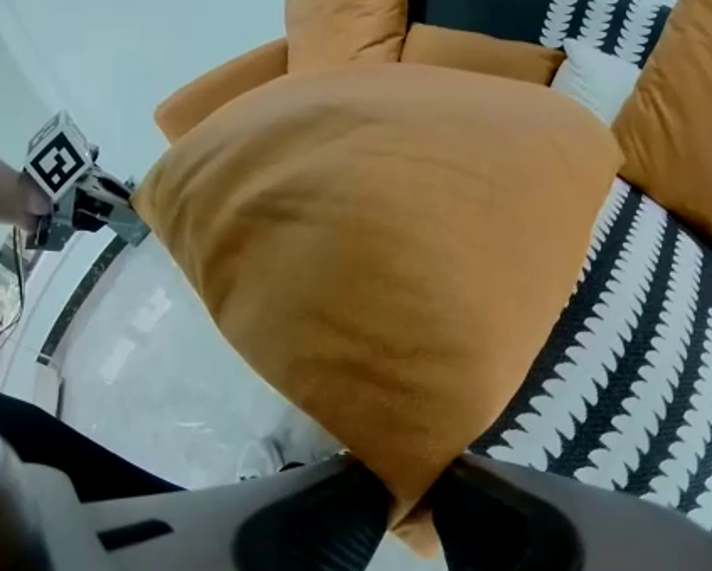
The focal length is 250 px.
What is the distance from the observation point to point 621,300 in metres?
0.148

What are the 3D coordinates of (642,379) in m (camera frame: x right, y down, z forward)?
(0.223, 0.068, 0.112)

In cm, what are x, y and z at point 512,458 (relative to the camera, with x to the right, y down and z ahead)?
(10.2, 11.7, 12.5)

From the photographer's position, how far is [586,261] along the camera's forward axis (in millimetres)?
177

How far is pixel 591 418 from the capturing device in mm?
117

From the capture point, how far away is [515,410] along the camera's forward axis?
14.0 centimetres

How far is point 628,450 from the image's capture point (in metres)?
0.092

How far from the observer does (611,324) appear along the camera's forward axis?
14.2 centimetres

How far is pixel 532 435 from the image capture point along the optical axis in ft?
0.418

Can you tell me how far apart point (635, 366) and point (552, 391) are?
0.083m

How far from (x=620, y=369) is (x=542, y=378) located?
7.2 centimetres

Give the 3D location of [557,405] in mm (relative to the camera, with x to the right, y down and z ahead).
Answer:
(142, 83, 131)

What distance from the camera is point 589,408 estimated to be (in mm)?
120

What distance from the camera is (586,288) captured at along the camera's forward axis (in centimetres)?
16.4

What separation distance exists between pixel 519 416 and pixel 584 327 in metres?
0.095
